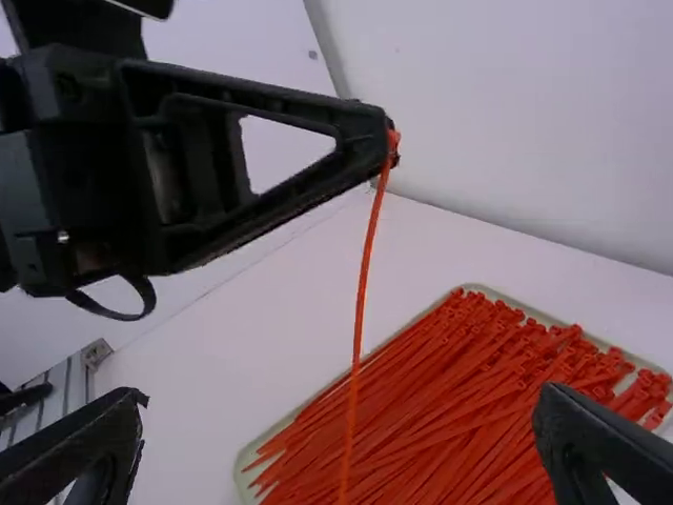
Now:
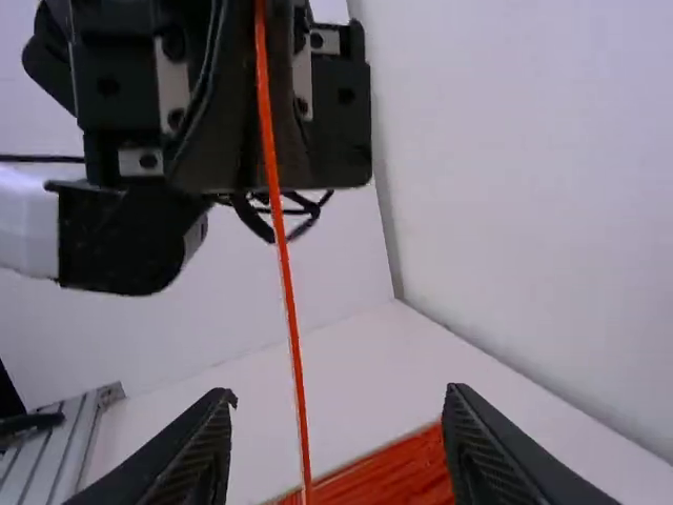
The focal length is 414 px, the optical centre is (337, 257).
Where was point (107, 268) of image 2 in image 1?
moved
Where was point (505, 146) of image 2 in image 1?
out of view
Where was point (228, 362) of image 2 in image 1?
[212, 292]
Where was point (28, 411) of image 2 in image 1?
[14, 390]
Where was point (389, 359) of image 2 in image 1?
[380, 249]
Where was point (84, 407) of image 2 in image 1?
[72, 371]
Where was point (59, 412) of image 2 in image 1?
[46, 383]
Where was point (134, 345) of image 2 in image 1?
[105, 297]
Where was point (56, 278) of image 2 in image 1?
moved
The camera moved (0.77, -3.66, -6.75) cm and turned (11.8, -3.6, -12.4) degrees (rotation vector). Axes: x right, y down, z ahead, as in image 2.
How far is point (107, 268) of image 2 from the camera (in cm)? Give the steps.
In image 1: it moved, so can't triangulate
Depth ≈ 21.4 cm
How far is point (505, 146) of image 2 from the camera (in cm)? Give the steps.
In image 1: out of view, so can't triangulate
Depth ≈ 59.4 cm
